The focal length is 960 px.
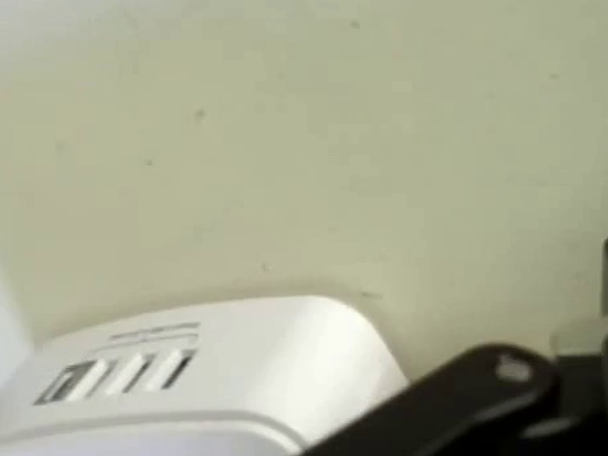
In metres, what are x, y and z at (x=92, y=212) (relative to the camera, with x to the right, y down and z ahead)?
(-0.046, -0.004, 0.230)

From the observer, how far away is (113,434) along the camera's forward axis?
8.16 inches

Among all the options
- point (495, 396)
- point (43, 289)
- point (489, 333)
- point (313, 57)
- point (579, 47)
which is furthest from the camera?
point (43, 289)

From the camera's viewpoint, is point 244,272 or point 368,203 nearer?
point 368,203

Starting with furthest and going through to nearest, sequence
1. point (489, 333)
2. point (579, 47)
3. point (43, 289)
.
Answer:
point (43, 289)
point (489, 333)
point (579, 47)

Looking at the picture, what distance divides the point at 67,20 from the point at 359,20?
0.062 meters

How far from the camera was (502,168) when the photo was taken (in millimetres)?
184

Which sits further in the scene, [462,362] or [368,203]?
[368,203]

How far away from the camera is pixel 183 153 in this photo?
0.694ft

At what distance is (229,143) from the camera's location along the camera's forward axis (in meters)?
0.206

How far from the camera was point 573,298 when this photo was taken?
195mm

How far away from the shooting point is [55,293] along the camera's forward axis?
24.9cm

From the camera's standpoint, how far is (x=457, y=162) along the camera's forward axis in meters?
0.187

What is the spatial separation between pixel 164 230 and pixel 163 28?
4.9cm

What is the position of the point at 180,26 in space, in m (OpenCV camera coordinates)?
(-0.023, -0.039, 0.194)

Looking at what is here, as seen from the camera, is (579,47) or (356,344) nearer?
(579,47)

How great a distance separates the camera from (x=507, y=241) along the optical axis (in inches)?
7.59

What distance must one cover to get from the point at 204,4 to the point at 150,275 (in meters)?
0.072

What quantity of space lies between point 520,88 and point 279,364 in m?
0.075

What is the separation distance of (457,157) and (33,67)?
91 millimetres

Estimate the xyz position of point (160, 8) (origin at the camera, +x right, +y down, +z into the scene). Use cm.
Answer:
(-2.7, -4.3, 19.4)

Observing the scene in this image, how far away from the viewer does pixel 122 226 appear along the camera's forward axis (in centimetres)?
22.9

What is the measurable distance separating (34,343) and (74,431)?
0.177 ft
